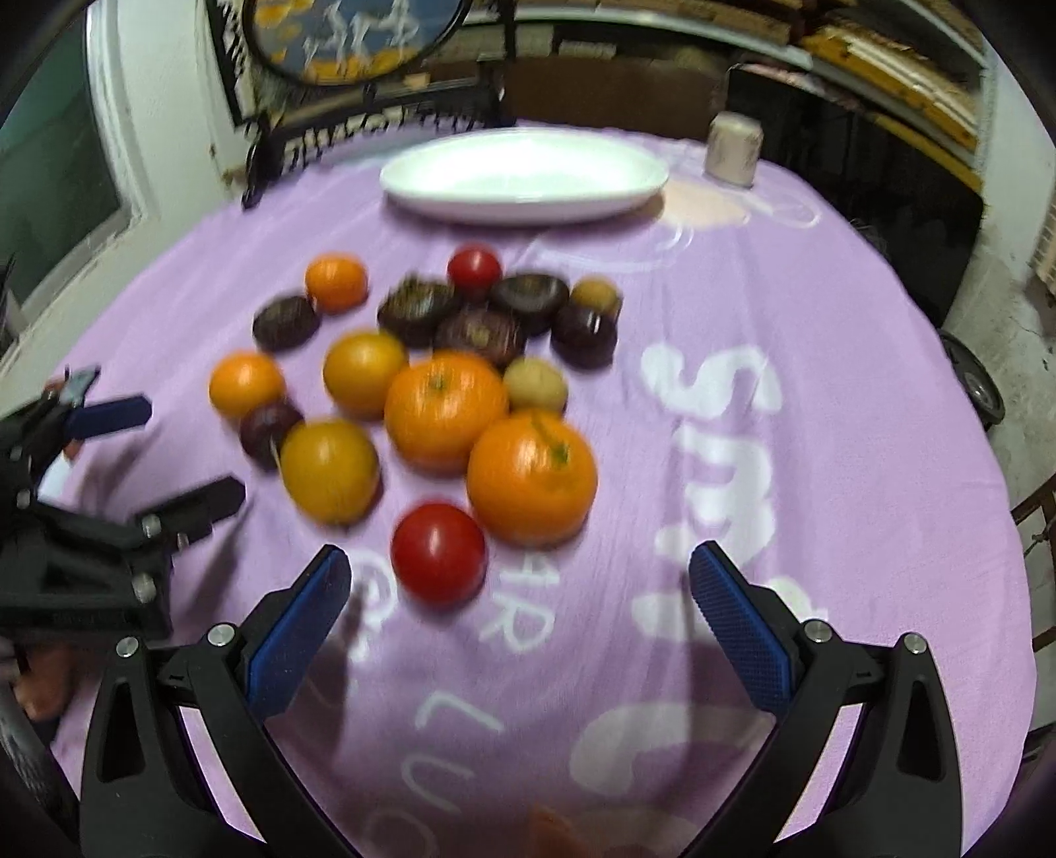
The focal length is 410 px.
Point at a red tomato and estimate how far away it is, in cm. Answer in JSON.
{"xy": [437, 549], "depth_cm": 10.7}
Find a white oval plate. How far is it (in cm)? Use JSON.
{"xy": [515, 177], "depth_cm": 33.8}
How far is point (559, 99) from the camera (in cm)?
86.8
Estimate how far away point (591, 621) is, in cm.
11.5
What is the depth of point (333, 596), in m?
0.096
